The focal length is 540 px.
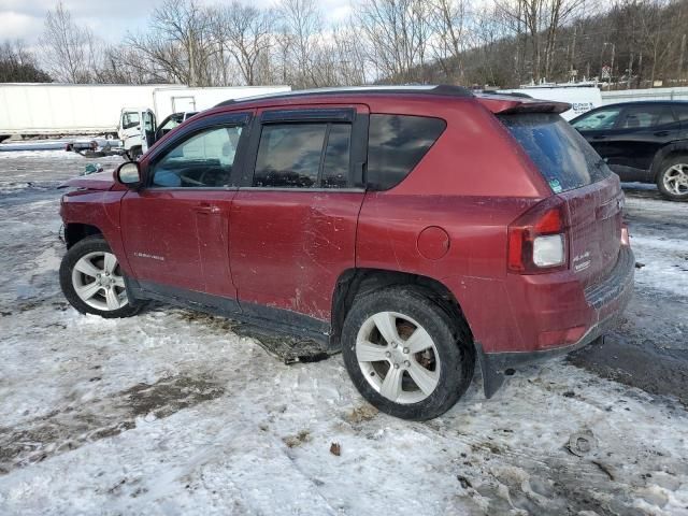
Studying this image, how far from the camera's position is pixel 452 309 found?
2.96 metres

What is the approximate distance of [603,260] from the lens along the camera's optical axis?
3.04 metres

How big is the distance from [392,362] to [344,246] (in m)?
0.73

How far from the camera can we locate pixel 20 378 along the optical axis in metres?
3.71

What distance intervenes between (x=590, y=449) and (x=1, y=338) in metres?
4.41

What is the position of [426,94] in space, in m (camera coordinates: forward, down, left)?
(3.02, -0.92, -0.46)

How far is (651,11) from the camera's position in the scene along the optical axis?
42406 millimetres

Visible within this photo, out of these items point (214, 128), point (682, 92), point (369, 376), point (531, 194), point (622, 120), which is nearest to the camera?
point (531, 194)

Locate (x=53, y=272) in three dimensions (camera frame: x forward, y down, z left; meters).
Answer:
(6.35, 0.17, 3.43)

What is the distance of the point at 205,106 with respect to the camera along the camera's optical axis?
25.2 m

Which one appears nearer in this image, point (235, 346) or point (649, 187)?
point (235, 346)

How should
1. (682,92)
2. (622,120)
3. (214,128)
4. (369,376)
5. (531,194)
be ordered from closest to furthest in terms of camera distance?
1. (531,194)
2. (369,376)
3. (214,128)
4. (622,120)
5. (682,92)

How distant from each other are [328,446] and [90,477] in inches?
47.2

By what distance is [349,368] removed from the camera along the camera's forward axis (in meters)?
3.28

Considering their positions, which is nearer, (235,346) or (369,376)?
(369,376)

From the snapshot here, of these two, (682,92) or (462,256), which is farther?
(682,92)

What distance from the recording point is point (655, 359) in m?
3.80

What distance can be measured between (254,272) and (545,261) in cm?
184

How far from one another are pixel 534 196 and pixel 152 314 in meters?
3.57

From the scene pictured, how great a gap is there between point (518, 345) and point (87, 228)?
3.94 m

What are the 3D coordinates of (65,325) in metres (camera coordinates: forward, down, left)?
(4.67, 0.58, 2.42)

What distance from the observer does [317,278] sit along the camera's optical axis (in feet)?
10.8

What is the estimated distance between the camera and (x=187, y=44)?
5069cm
